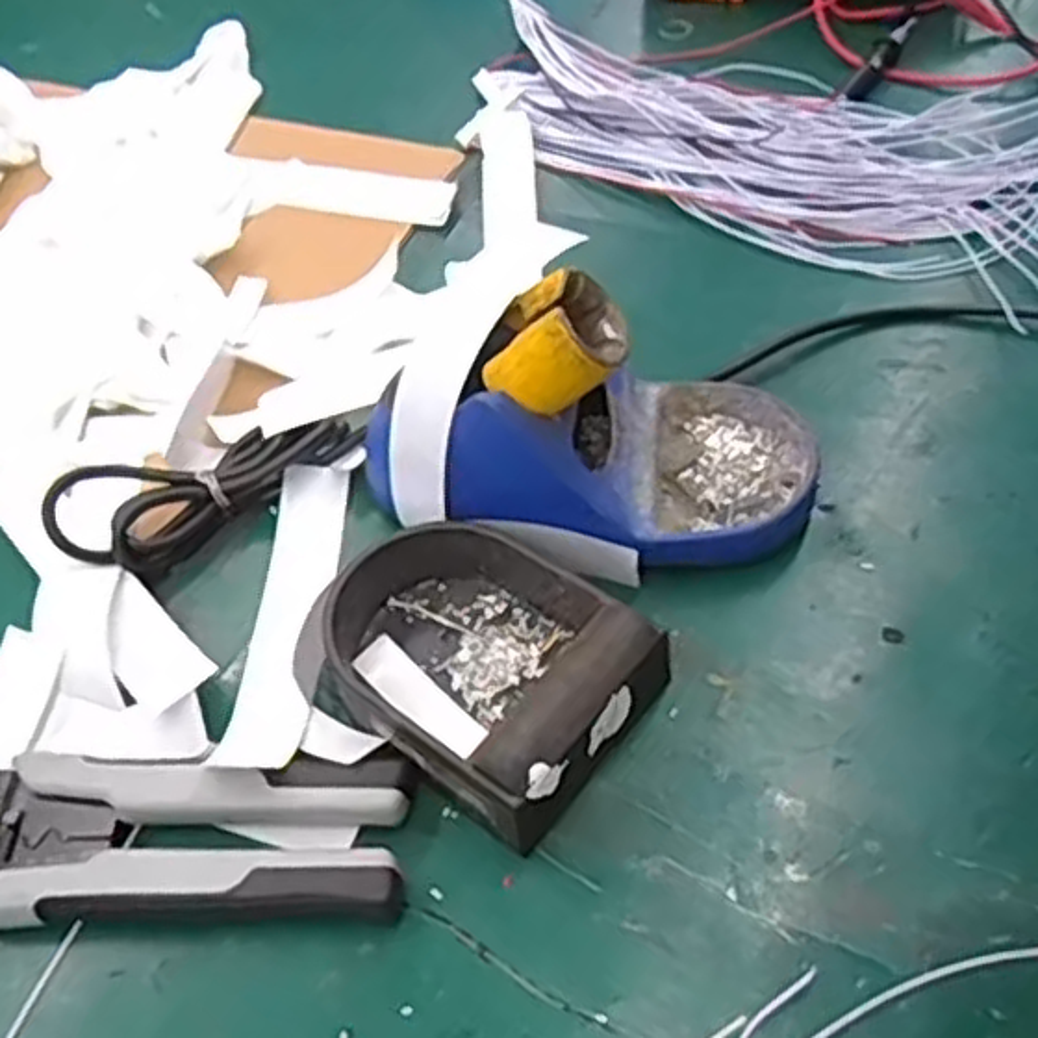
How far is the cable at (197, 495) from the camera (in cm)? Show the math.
Opposite edges: (42, 514), (362, 444)
Physical size: about 12.3 cm
Apparent size = sqrt((362 - 42)^2 + (514 - 444)^2) = 328 px
Focal length: about 1070 px
Depth = focal length * physical size / apparent size = 1070 * 12.3 / 328 = 40.1 cm
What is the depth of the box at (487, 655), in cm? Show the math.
Opposite edges: (357, 558), (605, 757)
Physical size: about 10.1 cm
Apparent size = sqrt((605 - 357)^2 + (757 - 558)^2) = 318 px
Depth = focal length * physical size / apparent size = 1070 * 10.1 / 318 = 34.0 cm
